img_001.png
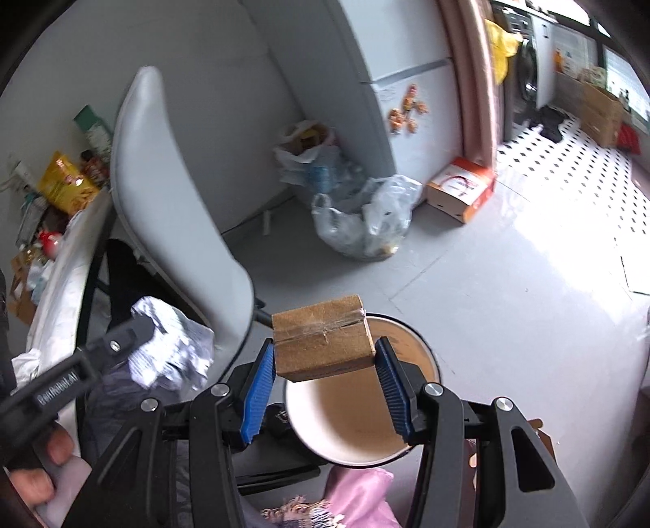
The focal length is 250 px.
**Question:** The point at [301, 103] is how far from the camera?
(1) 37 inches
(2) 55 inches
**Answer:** (1) 37 inches

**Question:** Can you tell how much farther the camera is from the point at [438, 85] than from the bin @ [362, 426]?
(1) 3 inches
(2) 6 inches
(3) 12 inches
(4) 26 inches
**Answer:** (2) 6 inches

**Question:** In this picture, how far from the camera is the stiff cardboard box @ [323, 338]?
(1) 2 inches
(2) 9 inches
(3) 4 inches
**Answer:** (3) 4 inches

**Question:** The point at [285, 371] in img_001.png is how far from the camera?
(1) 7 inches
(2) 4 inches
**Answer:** (2) 4 inches

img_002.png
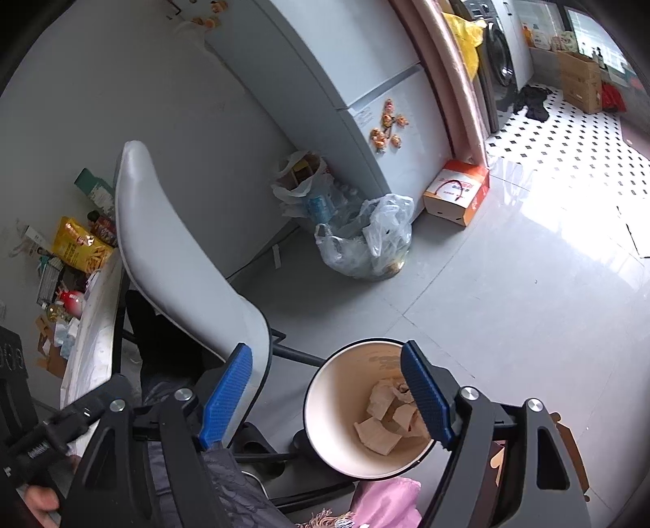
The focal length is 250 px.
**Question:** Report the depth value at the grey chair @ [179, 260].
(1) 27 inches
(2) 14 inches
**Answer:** (2) 14 inches

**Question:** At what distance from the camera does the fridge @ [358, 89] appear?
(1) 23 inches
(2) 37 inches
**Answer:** (1) 23 inches

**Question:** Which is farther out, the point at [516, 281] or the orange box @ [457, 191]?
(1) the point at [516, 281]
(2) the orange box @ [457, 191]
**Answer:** (2) the orange box @ [457, 191]

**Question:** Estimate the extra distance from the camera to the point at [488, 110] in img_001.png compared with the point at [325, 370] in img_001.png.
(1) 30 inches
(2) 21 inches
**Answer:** (2) 21 inches

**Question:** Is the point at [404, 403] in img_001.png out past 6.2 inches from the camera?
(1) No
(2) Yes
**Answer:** (1) No

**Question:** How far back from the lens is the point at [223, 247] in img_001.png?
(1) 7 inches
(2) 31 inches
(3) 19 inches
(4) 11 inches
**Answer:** (3) 19 inches

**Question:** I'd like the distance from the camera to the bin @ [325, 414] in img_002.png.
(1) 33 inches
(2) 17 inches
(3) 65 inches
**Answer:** (2) 17 inches

